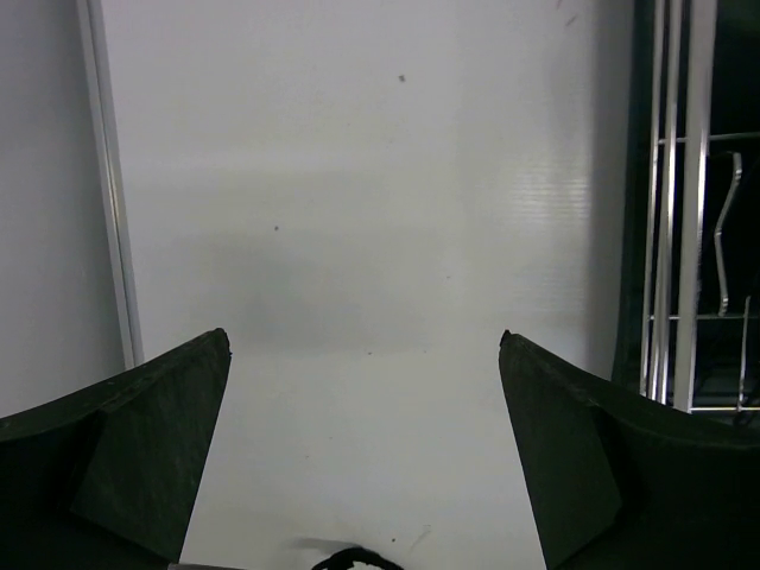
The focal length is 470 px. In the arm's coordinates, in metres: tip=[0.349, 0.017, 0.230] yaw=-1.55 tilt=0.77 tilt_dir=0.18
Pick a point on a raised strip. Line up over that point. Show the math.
Raised strip: pixel (109, 179)
Going straight down, the gripper lands at: (419, 277)
Error right in the image ~ -0.268 m
Error up in the image ~ 0.085 m
Image right, in the arm's axes = (cos(yaw), sin(yaw)) = (cos(-1.55), sin(-1.55)) = (0.021, -1.000)
Image up, in the arm's axes = (-sin(yaw), cos(yaw)) = (1.000, 0.021)
Move = error right * image right + error up * image up = -0.268 * (0.021, -1.000) + 0.085 * (1.000, 0.021) = (0.079, 0.270) m
Target = tip + move = (0.349, 0.017) + (0.079, 0.270) = (0.428, 0.287) m
Distance to move = sqrt(0.079**2 + 0.270**2) = 0.281 m
Lined up before the move (within 0.02 m)? 0.281 >= 0.02, so no
